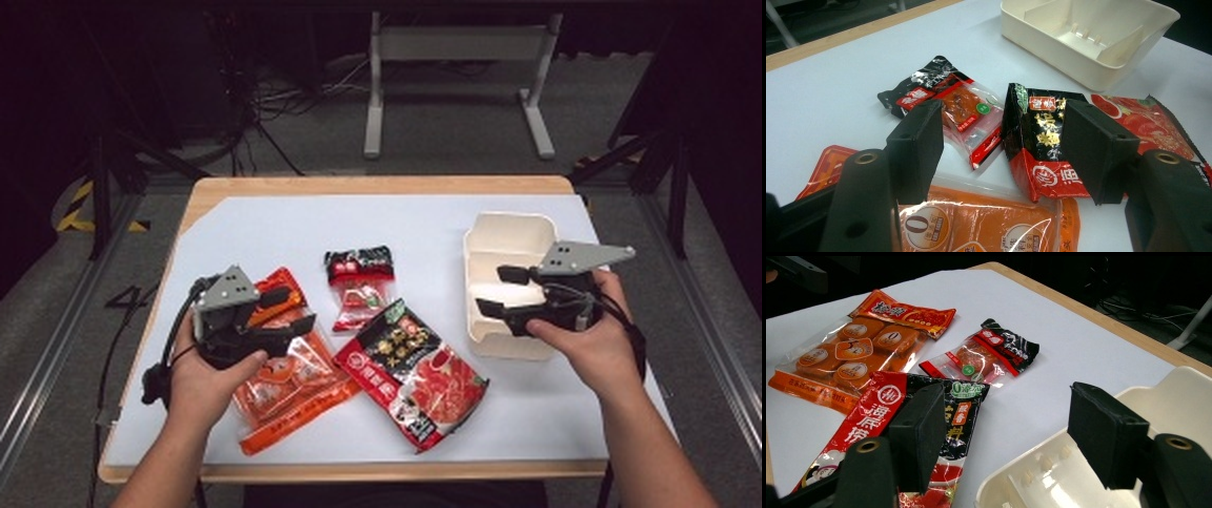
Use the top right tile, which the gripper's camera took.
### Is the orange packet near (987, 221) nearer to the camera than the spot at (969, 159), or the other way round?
orange packet near (987, 221)

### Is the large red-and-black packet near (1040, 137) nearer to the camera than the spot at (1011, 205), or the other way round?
spot at (1011, 205)

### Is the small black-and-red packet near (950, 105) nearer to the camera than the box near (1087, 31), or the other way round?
small black-and-red packet

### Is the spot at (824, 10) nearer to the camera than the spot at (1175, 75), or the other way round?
spot at (1175, 75)

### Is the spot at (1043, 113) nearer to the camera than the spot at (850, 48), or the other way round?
spot at (1043, 113)

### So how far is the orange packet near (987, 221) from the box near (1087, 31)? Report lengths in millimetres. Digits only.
383

